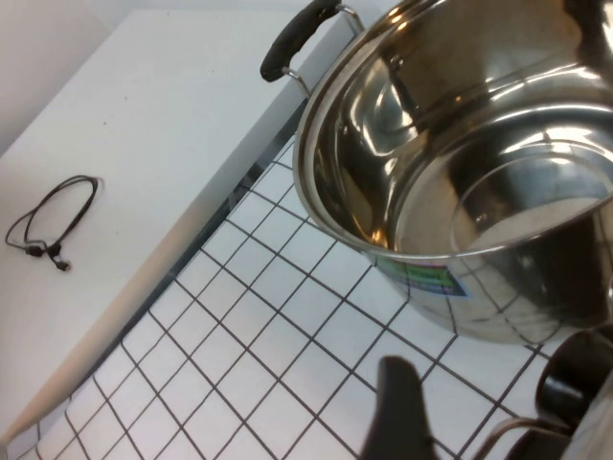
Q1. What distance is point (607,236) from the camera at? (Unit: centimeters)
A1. approx. 26.4 centimeters

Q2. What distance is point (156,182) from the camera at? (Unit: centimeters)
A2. approx. 73.7 centimeters

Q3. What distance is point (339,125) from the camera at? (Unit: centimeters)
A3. approx. 41.2 centimeters

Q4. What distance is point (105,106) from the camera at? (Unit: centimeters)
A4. approx. 95.4 centimeters

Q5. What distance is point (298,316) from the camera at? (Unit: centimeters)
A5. approx. 47.7 centimeters

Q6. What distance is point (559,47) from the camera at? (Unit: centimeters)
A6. approx. 41.1 centimeters

